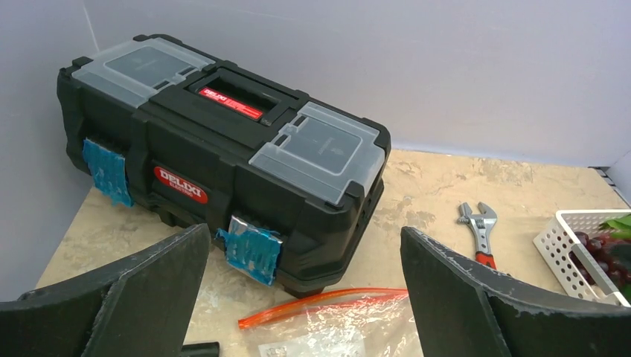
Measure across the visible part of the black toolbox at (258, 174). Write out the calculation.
True size ≈ 41.7 cm
Endpoints: (56, 82), (368, 224)
Apparent size = √((368 − 56)² + (224 − 82)²) = 343 px
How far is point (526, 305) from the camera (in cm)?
6.5
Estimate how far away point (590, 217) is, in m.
0.592
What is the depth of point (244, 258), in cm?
37.8
